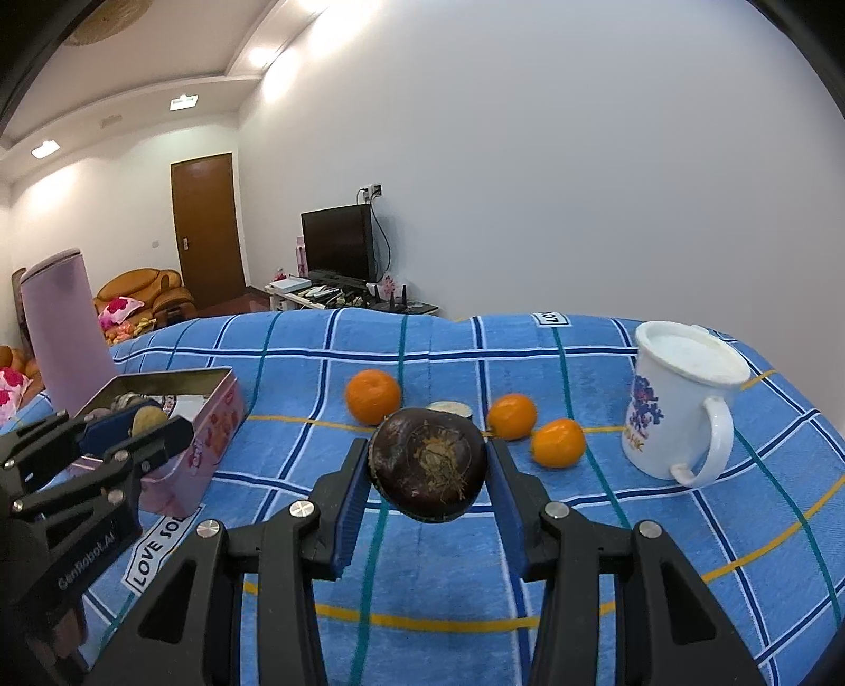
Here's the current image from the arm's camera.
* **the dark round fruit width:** 4 cm
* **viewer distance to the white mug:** 15 cm
